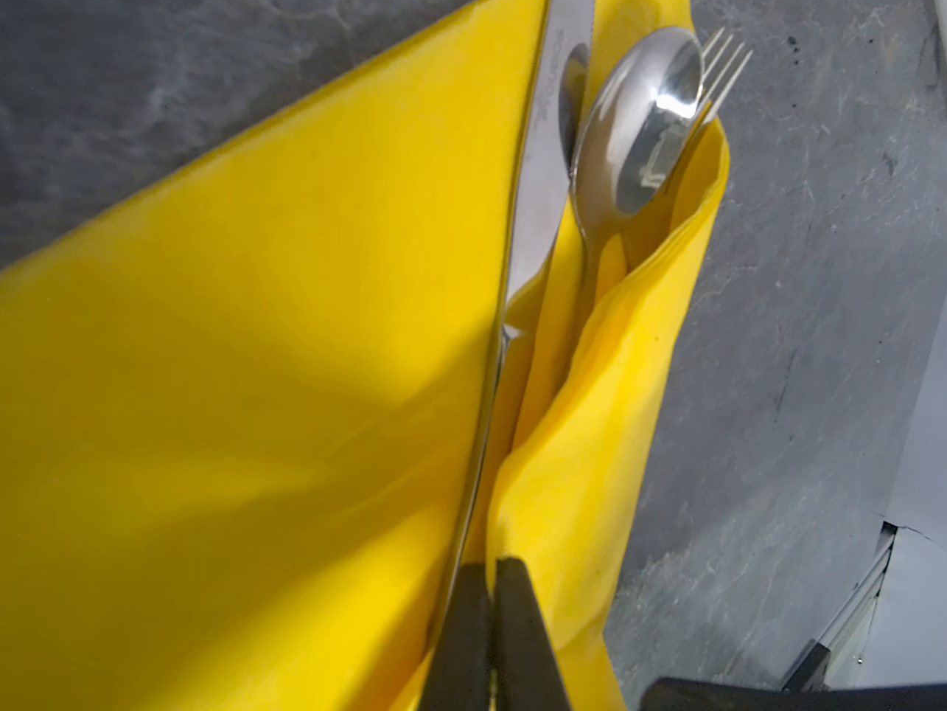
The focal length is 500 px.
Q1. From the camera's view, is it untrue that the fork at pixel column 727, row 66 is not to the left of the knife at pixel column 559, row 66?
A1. no

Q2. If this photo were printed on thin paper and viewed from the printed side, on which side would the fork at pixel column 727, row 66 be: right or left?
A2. right

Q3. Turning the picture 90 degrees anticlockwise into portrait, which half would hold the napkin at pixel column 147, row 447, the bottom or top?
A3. bottom

